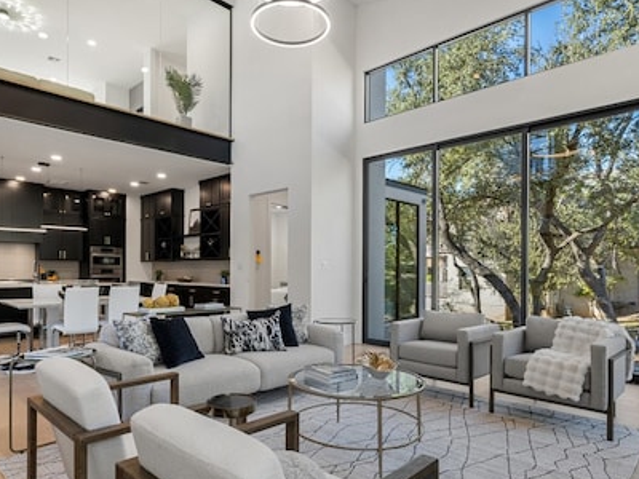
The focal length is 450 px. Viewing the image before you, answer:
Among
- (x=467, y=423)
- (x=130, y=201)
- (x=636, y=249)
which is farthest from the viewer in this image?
(x=130, y=201)

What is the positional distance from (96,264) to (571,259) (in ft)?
29.1

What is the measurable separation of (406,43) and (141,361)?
5933mm

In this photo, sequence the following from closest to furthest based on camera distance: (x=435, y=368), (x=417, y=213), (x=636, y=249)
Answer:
(x=435, y=368) → (x=636, y=249) → (x=417, y=213)

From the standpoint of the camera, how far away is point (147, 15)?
25.0 ft

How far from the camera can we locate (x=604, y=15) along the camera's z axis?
5277 mm

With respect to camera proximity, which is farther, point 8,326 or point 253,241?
point 253,241

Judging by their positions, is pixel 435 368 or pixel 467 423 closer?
pixel 467 423

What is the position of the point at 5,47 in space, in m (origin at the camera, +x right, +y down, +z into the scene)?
(-5.63, -3.41, 8.10)

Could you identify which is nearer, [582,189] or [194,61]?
[582,189]

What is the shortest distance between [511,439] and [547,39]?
472 cm

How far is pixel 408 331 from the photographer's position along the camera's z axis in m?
4.42

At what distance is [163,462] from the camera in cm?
109

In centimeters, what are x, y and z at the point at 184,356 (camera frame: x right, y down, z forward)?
(-104, 91, 333)

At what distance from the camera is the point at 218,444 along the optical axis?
1004 millimetres

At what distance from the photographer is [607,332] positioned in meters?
3.52

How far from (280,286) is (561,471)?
589 centimetres

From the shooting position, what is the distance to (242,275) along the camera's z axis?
23.6 ft

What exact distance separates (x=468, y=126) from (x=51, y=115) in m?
5.16

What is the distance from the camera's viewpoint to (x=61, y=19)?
7577 millimetres

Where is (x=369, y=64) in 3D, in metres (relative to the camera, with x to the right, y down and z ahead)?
(0.76, -2.68, 7.29)

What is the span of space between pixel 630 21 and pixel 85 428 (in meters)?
6.15

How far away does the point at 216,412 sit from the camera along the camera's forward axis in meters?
2.45
